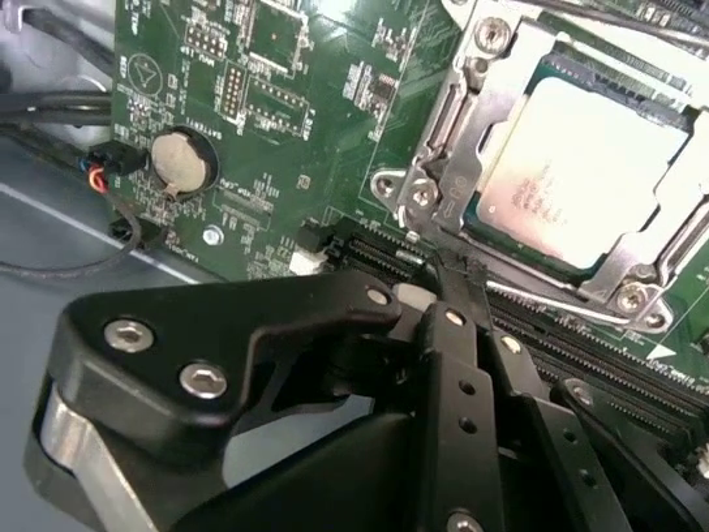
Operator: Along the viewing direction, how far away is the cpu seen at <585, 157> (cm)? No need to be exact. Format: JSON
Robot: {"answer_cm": 13}
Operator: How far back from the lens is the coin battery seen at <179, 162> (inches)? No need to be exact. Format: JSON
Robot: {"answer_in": 7}
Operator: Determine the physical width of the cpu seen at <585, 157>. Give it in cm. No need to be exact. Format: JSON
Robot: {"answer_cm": 4}
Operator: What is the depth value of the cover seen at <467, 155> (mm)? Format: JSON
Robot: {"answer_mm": 143}
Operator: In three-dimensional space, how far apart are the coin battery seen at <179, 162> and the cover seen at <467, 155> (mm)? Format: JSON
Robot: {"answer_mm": 95}
